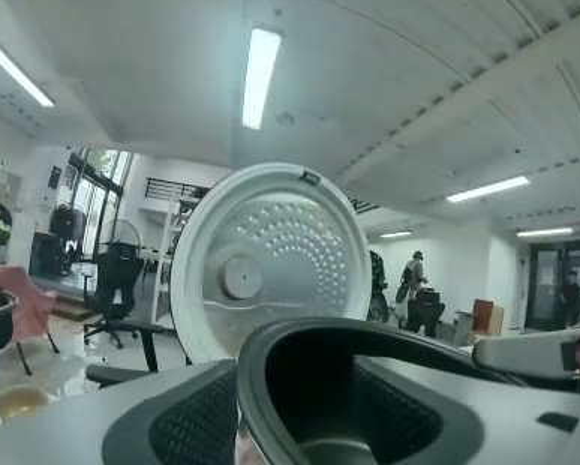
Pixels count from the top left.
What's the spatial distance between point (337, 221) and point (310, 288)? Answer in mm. Straight line: 99 mm.
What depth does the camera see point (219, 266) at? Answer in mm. That's 207 mm.
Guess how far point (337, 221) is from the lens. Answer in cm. The depth is 30.4 cm.
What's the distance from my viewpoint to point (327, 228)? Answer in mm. 297 mm or so.
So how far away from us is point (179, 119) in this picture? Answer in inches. Approximately 106.4 in.
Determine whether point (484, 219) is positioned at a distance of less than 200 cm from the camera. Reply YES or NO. NO
